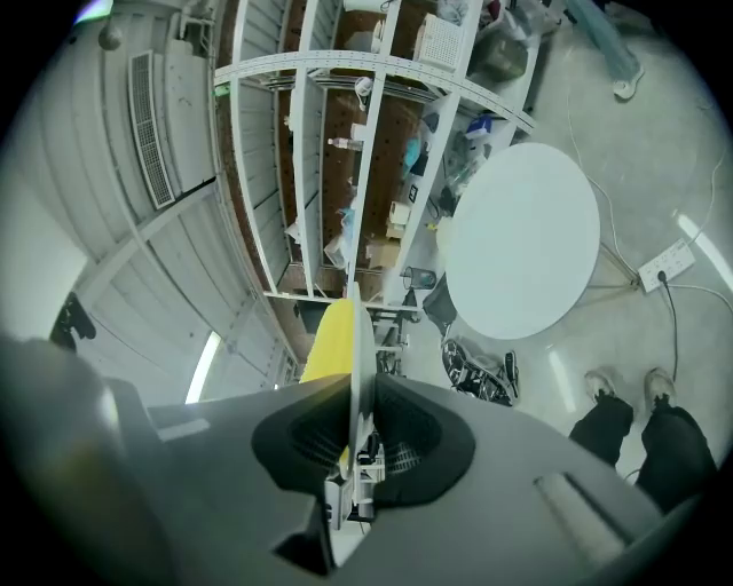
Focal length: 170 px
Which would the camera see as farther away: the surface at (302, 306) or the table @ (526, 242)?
surface at (302, 306)
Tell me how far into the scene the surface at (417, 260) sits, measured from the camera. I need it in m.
2.081
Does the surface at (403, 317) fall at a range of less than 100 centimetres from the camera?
no
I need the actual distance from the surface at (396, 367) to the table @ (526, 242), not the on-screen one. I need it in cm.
300.8
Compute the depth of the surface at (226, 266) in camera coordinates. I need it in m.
2.126
